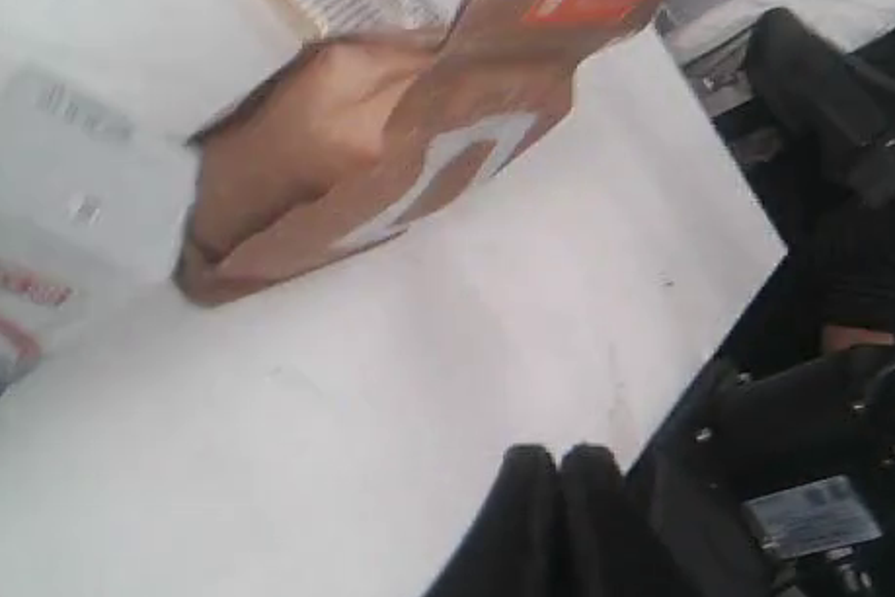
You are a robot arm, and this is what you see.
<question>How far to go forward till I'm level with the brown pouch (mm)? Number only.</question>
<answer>143</answer>
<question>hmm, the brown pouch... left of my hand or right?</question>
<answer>left</answer>
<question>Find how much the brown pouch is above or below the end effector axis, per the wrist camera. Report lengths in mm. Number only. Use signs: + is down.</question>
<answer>-17</answer>
